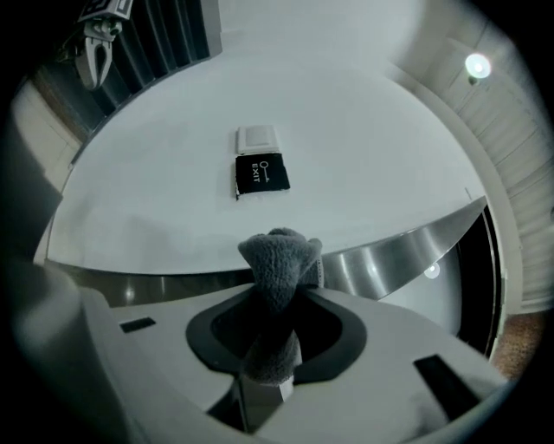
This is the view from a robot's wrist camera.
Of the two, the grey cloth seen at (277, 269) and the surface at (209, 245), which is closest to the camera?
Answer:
grey cloth seen at (277, 269)
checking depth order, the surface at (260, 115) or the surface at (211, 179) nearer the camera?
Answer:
surface at (211, 179)
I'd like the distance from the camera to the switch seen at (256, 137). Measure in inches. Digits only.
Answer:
10
